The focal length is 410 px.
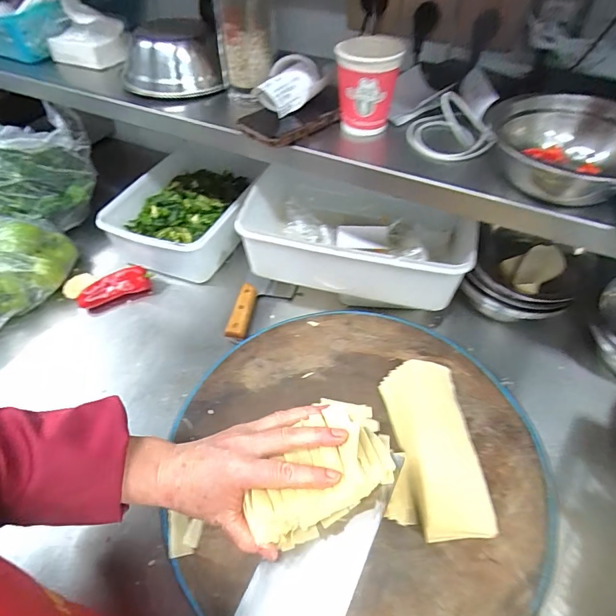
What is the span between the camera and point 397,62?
441mm

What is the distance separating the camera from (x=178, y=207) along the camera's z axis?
79.3cm

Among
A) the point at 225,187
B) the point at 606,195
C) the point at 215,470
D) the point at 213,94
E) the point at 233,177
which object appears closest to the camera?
the point at 215,470

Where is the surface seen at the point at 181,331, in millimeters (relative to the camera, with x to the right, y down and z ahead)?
(-208, 38, 675)

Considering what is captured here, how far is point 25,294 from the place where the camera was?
0.682 m

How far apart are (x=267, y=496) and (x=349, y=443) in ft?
0.253

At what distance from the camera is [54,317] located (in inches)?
27.53

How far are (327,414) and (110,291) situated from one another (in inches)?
20.32

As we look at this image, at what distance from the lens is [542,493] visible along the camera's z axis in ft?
1.404

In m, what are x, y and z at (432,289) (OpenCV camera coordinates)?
(0.162, -0.025, 0.535)

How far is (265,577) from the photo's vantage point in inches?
12.67

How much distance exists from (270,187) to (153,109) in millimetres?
215

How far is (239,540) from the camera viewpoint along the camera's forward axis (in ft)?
1.057

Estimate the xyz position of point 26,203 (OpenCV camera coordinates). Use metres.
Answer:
(-0.531, -0.197, 0.774)

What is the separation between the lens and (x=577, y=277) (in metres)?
0.603

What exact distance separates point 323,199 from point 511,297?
33.9 cm

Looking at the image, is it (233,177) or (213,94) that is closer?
(213,94)

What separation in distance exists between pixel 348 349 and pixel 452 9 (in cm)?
50.2

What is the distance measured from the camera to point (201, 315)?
69.0 cm

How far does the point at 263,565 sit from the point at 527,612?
0.798 ft

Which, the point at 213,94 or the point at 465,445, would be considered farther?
the point at 213,94

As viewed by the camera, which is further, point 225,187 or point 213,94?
point 225,187

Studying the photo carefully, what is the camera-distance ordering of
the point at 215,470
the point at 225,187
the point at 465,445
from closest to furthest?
1. the point at 215,470
2. the point at 465,445
3. the point at 225,187
